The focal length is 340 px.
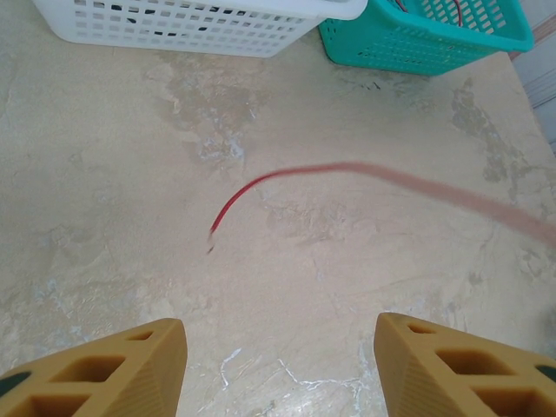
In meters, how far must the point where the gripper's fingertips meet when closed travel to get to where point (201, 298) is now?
0.168

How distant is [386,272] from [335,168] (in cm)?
11.4

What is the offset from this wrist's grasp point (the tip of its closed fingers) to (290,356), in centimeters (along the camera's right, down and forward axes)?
(1.2, 8.4, 17.2)

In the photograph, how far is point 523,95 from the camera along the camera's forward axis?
1.899 feet

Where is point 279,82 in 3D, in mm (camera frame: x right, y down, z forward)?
(5, -127, 345)

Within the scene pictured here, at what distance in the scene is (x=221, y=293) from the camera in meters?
0.257

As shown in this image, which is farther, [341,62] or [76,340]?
[341,62]

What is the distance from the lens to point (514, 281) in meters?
0.417

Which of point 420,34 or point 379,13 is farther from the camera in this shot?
point 420,34

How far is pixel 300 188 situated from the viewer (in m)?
0.317

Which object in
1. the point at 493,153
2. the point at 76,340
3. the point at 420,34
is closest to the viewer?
the point at 76,340

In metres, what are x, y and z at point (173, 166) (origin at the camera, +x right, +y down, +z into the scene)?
(-0.081, -0.032, 0.270)

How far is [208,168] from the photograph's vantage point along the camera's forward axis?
282mm

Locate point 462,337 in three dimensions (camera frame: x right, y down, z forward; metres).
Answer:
(0.042, 0.029, 0.074)

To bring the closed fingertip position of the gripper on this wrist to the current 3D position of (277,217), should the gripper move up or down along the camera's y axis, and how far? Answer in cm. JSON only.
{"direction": "up", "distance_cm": 2.4}

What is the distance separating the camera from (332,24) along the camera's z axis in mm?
359

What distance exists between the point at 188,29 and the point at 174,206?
0.136 m

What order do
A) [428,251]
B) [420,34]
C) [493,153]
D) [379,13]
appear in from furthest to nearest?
[493,153]
[428,251]
[420,34]
[379,13]

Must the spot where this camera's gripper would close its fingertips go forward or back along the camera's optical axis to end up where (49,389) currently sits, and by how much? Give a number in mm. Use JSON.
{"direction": "back", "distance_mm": 34}

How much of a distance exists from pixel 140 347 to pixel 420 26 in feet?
1.089

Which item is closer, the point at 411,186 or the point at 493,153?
the point at 411,186

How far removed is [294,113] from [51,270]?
0.247 m

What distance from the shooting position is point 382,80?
1.380 feet

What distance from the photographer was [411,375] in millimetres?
70

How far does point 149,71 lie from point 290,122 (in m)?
0.135

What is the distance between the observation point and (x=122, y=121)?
26.2 centimetres

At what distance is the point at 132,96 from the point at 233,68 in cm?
10.2
